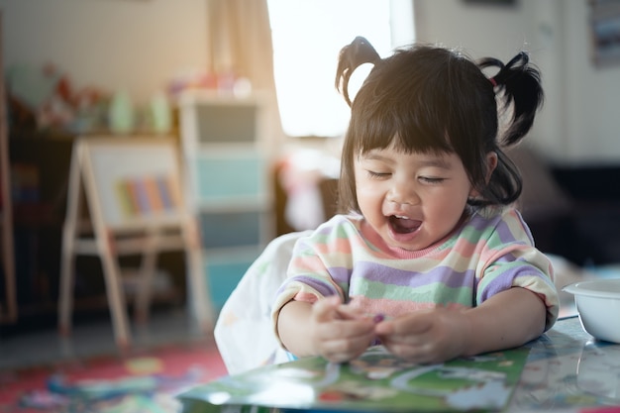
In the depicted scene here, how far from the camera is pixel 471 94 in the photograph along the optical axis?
2.52 ft

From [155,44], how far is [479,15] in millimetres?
2540

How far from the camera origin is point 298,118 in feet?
15.8

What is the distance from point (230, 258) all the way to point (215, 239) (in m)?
0.16

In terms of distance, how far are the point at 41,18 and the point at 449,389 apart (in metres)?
3.94

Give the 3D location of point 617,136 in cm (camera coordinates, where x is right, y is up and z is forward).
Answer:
(229, 52, 533)

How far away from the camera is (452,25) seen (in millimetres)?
5309

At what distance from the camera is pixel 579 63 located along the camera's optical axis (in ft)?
17.9

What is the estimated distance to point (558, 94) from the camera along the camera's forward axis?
5.54m

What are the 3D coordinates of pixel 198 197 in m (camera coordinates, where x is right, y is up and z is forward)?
(-0.61, 0.05, 3.91)

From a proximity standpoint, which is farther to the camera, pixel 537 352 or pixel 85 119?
pixel 85 119

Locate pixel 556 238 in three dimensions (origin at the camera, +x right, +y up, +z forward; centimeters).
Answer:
(148, -19, 429)

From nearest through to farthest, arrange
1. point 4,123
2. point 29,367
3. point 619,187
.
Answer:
point 29,367, point 4,123, point 619,187

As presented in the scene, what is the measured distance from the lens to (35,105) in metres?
3.72

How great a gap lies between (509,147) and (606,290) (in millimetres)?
226

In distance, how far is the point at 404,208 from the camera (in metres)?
0.72

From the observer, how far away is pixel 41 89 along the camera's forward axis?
3.77 meters

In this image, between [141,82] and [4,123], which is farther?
[141,82]

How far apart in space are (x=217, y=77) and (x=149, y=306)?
138cm

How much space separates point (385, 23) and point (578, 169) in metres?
1.73

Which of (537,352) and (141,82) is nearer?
(537,352)

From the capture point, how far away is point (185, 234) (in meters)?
3.75

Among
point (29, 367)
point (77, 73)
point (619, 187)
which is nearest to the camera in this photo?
point (29, 367)
